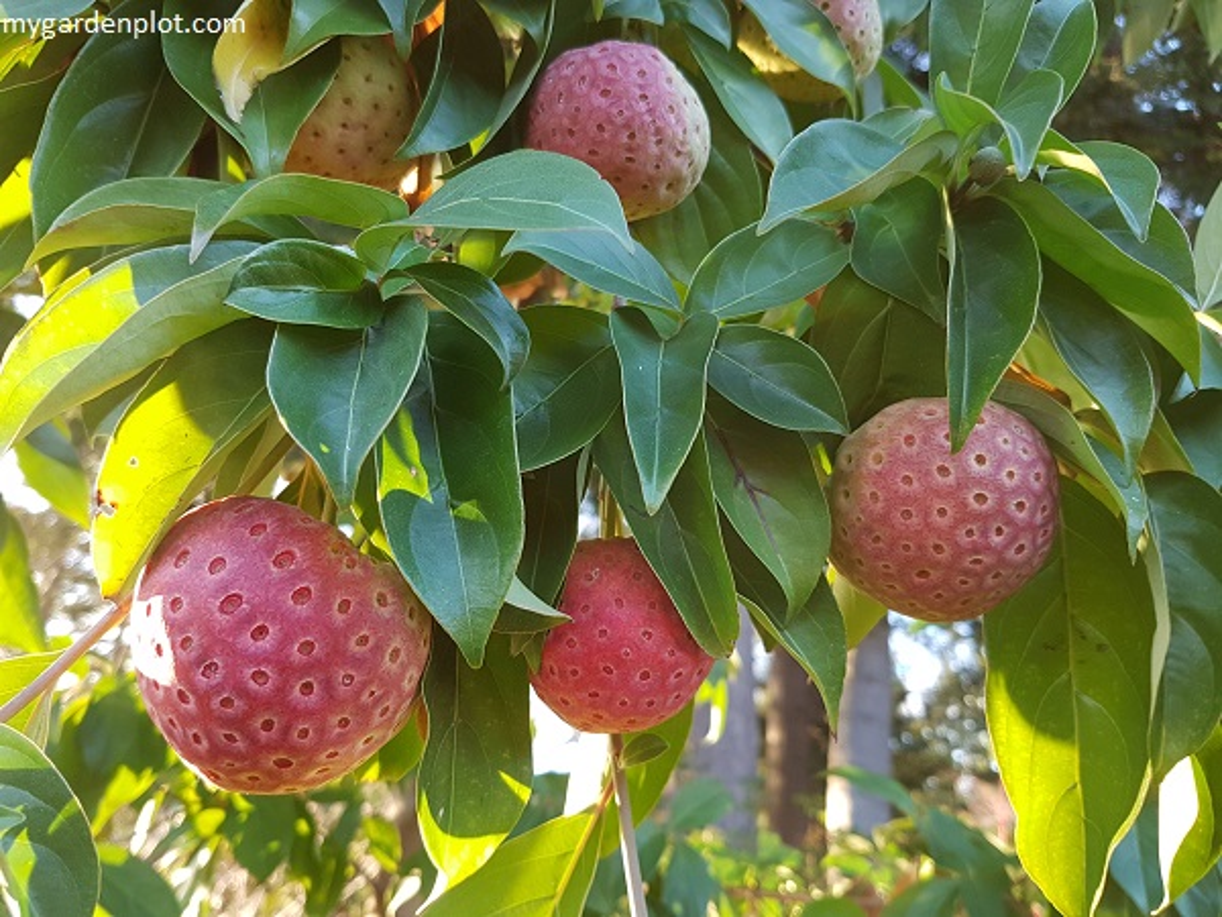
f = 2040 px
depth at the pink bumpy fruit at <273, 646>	10in
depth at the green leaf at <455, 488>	10in
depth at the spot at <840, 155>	11in
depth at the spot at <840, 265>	12in
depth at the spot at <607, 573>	11in
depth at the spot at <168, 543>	10in
